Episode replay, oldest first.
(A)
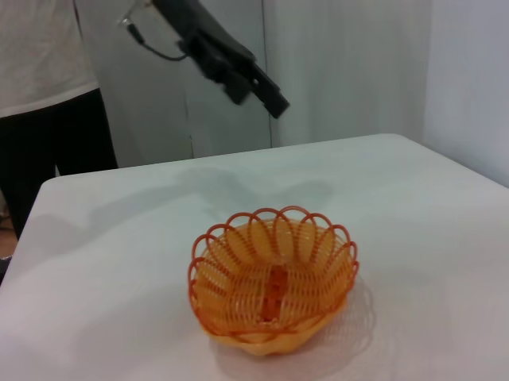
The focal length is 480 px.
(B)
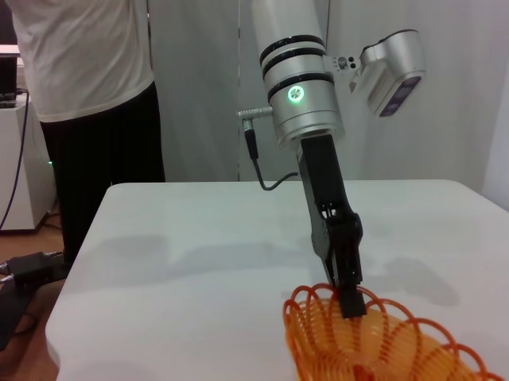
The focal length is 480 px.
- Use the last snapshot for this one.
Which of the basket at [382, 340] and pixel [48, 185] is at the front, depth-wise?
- Of the basket at [382, 340] and pixel [48, 185], the lower depth value goes to the basket at [382, 340].
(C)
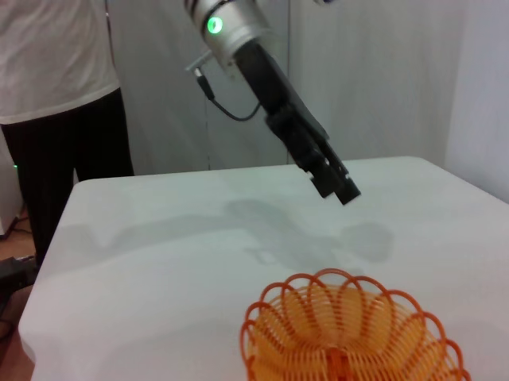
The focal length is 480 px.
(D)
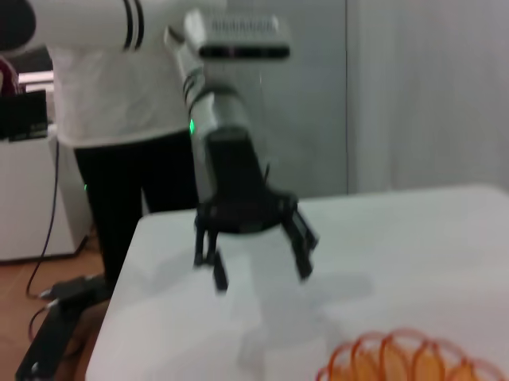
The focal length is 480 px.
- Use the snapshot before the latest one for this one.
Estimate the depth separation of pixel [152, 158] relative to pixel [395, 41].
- Relative to pixel [395, 41], pixel [152, 158] is further back by 876 mm.
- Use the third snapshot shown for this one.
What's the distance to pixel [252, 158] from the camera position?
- The camera's distance to pixel [252, 158] comes out to 2048 mm.
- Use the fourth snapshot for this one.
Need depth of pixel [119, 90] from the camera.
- The camera's distance to pixel [119, 90] comes out to 1109 mm.
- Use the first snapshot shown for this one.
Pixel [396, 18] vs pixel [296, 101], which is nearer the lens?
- Between pixel [296, 101] and pixel [396, 18], the nearer to the camera turns out to be pixel [396, 18].
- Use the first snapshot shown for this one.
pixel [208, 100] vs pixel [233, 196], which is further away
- Looking at pixel [208, 100] and pixel [233, 196], the one further back is pixel [208, 100].
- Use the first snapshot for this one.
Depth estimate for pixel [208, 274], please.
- Relative to the camera, pixel [208, 274] sits at a depth of 411 mm.
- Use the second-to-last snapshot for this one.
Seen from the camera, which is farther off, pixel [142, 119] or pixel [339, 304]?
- Checking pixel [142, 119] against pixel [339, 304], the farther from the camera turns out to be pixel [142, 119].
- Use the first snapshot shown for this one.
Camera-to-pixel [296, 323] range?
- Pixel [296, 323] appears at a camera distance of 339 mm.
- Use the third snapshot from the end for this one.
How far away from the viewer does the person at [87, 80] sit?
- The person at [87, 80] sits 1103 mm from the camera.
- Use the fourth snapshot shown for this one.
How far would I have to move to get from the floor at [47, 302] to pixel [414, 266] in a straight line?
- Between the floor at [47, 302] and pixel [414, 266], the distance is 1446 mm.
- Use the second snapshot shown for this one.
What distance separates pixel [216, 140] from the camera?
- Along the camera's viewing axis, pixel [216, 140] is 2004 mm out.
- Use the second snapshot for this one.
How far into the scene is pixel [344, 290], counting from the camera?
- From where the picture was taken, pixel [344, 290] is about 388 mm away.
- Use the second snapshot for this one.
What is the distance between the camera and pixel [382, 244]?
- Looking through the camera, pixel [382, 244] is about 607 mm away.
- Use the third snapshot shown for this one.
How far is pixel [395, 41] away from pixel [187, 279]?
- The Euclidean distance from pixel [395, 41] to pixel [187, 279] measures 880 mm.
